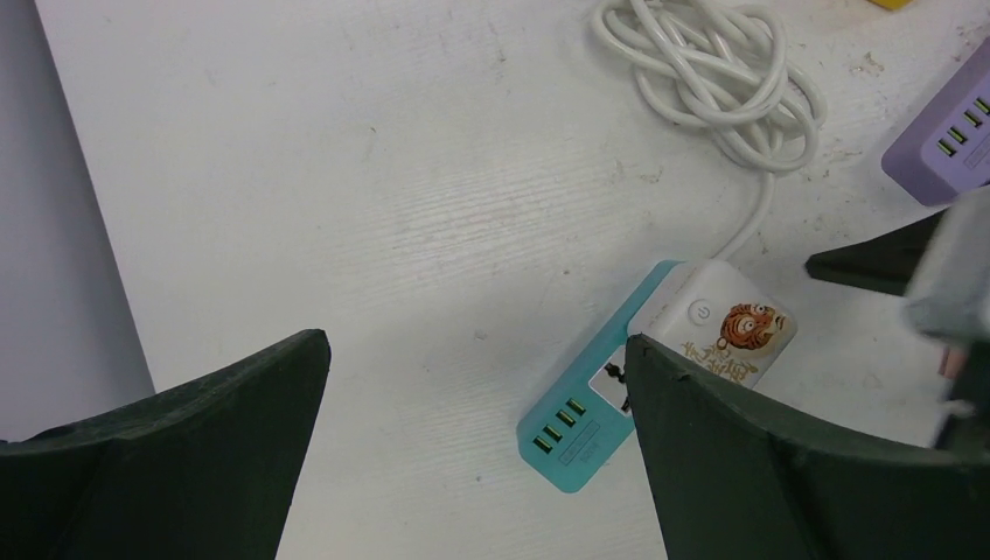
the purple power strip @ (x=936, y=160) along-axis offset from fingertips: 17 cm
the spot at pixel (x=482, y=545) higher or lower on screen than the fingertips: lower
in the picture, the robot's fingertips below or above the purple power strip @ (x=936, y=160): below
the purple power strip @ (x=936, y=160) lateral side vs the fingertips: right
